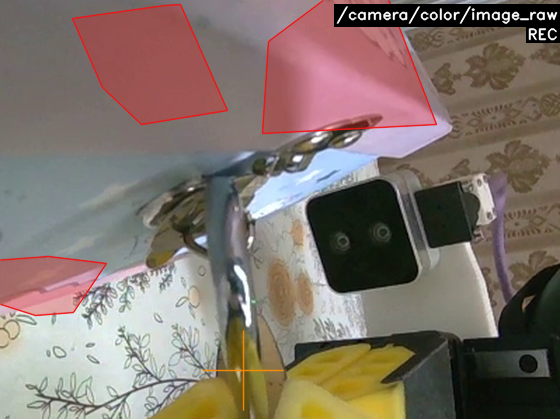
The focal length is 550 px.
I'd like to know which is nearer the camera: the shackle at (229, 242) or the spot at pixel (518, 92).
The shackle at (229, 242) is nearer.
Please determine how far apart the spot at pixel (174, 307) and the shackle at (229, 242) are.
Just about 13.9 cm.
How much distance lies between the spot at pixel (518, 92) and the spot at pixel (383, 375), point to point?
Around 63.9 cm, point to point.
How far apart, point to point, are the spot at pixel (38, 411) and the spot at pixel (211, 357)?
About 9.4 cm, straight-line.
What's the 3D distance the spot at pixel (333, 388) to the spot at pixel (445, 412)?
~3.6 cm
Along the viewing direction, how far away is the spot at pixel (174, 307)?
I'd estimate 20.9 cm.
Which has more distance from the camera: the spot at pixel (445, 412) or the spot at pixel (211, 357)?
The spot at pixel (211, 357) is deeper.
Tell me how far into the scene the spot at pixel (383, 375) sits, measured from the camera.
Its depth is about 15.5 cm.
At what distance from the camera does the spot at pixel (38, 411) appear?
14.0 cm, roughly.
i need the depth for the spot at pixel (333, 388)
The camera is 15.2 cm from the spot at pixel (333, 388).
